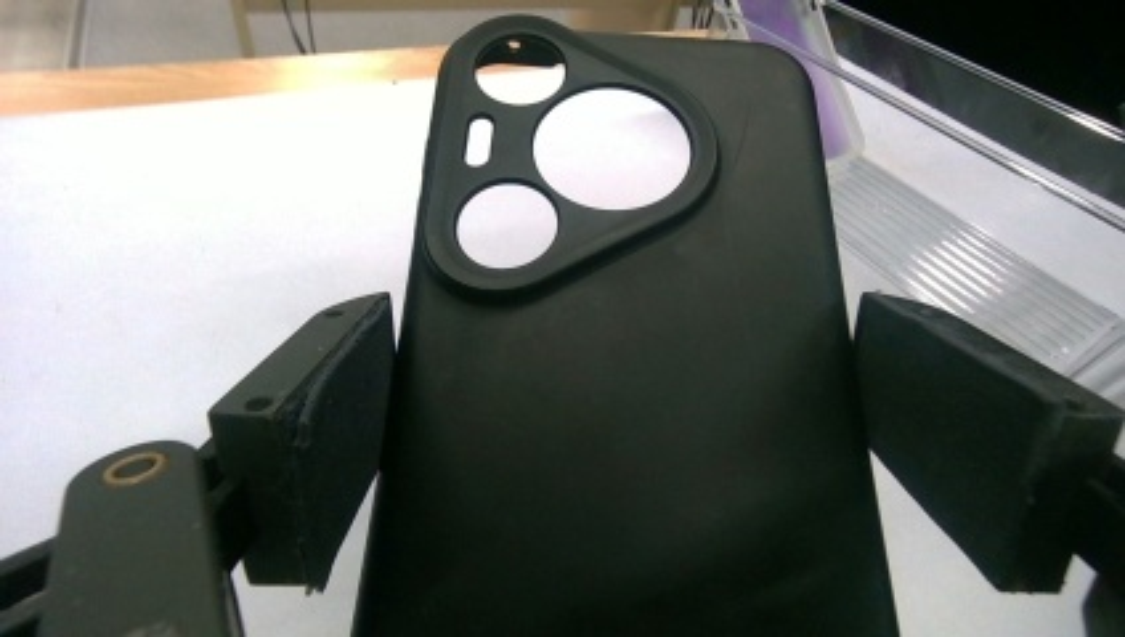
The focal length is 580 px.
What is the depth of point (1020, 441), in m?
0.062
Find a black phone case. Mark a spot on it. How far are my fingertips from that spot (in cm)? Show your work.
Where the fingertips would meet: at (614, 328), depth ≈ 11.2 cm
Black phone case: at (627, 492), depth ≈ 7.5 cm
Ahead = object depth - fingertip depth = 7.5 - 11.2 = -3.7 cm
Right of the fingertips ≈ -0.1 cm
Down from the fingertips ≈ 2.1 cm
Straight-line distance = sqrt(ahead^2 + right^2 + down^2) = sqrt((-3.7)^2 + (-0.1)^2 + 2.1^2) = 4.3 cm
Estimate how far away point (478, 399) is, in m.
0.081
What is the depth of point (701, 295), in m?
0.086
